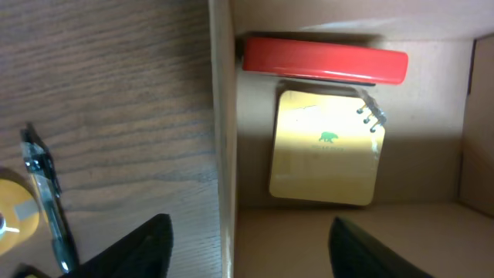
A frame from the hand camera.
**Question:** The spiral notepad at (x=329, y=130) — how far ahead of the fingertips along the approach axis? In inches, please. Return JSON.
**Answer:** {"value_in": 4.0}

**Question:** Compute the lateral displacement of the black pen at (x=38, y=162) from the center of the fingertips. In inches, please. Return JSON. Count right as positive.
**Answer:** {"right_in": -6.3}

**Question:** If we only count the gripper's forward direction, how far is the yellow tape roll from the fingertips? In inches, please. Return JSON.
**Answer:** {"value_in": 2.9}

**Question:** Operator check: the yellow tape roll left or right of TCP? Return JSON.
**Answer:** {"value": "left"}

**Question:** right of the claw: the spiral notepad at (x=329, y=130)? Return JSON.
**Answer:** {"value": true}

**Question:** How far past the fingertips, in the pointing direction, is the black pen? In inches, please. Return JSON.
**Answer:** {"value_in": 3.6}

